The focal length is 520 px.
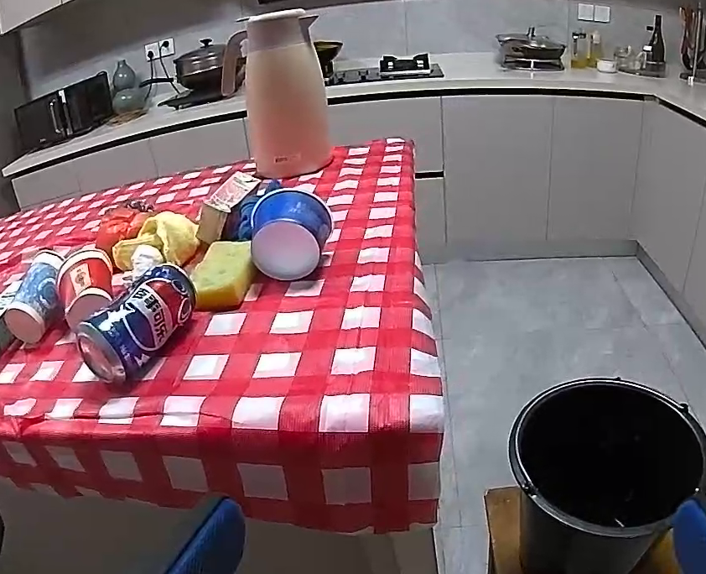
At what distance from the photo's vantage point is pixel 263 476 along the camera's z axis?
344mm

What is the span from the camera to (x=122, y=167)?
2.089 metres

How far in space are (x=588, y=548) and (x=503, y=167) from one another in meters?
1.757

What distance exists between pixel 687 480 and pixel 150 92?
2743 millimetres

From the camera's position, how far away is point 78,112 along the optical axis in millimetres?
2159

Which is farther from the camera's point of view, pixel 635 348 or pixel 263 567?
pixel 635 348

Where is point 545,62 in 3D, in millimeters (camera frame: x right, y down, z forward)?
(802, -1026, 2027)

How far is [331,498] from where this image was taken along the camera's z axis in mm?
340

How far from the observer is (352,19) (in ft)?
7.300

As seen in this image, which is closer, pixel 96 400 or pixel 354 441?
pixel 354 441

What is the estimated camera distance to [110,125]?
7.316ft

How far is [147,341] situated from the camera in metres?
0.408

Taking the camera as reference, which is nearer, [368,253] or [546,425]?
[368,253]

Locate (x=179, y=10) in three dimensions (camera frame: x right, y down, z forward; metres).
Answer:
(-0.923, -1.383, 2.221)

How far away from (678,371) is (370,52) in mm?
1940

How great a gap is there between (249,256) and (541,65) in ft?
6.591

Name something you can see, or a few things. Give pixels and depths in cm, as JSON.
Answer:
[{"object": "red checked table", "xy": [302, 442], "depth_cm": 33.3}, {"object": "pink thermos jug", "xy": [285, 94], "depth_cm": 73.1}, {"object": "black bucket", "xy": [608, 484], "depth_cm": 63.8}, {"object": "blue Pepsi can", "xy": [136, 320], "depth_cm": 39.7}, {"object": "red paper cup", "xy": [84, 284], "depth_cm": 47.2}, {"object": "blue-white cup", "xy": [33, 300], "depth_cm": 48.2}]

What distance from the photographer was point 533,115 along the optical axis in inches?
73.32
